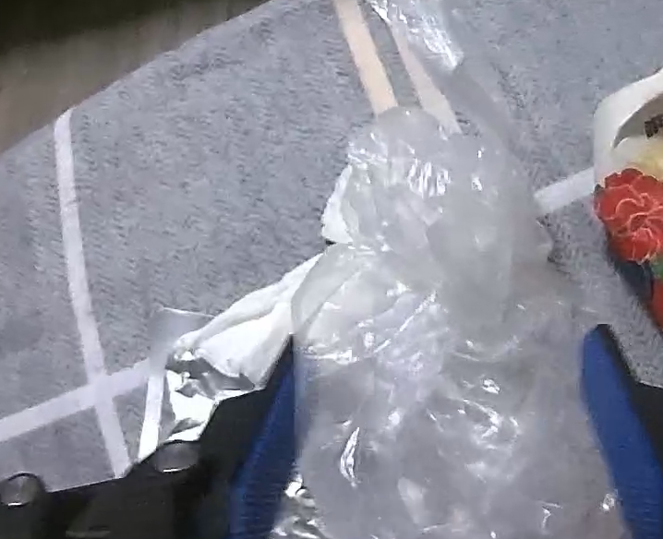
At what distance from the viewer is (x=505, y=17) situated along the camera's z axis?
17.0 cm

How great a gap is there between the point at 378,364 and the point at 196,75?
129 mm

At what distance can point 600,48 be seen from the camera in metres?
0.160

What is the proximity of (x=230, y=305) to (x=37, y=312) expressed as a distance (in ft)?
0.247

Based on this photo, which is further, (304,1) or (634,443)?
(304,1)

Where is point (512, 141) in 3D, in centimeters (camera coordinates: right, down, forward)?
(5.3, -3.8, 15.9)

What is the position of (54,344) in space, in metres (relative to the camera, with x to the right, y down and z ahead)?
(-0.095, 0.027, 0.176)

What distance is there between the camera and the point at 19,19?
1.837 feet

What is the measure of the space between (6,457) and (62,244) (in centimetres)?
7.9

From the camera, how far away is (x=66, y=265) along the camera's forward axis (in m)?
0.181

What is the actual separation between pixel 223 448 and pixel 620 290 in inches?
4.48

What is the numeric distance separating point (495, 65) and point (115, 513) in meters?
0.160

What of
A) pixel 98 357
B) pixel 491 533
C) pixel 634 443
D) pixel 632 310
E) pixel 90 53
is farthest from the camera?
pixel 90 53

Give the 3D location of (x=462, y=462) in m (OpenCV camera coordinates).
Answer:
(0.024, 0.039, 0.106)

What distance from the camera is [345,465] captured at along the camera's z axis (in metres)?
0.109

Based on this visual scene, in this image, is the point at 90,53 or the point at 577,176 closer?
the point at 577,176

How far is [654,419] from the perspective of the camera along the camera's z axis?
3.10 inches

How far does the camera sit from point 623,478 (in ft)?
0.266

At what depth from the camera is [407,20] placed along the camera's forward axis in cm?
17.6

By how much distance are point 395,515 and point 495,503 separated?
0.066 ft

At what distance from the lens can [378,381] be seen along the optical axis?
10.7 cm

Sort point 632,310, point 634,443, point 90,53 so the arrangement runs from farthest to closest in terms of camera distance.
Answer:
point 90,53, point 632,310, point 634,443

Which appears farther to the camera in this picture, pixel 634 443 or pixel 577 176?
pixel 577 176
